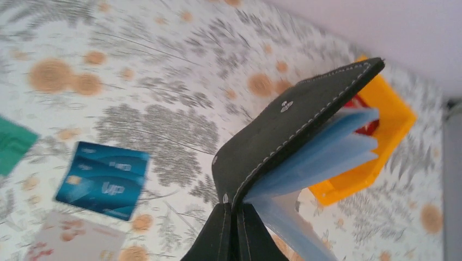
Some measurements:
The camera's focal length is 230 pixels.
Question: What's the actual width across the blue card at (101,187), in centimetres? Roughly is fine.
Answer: 5

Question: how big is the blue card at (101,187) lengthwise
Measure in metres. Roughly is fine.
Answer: 0.08

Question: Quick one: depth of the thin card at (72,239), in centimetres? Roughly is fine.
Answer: 25

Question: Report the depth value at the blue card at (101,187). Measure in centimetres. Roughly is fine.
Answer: 27

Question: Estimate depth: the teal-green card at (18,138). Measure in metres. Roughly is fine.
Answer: 0.26

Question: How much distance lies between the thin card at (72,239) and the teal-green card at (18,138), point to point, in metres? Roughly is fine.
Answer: 0.13

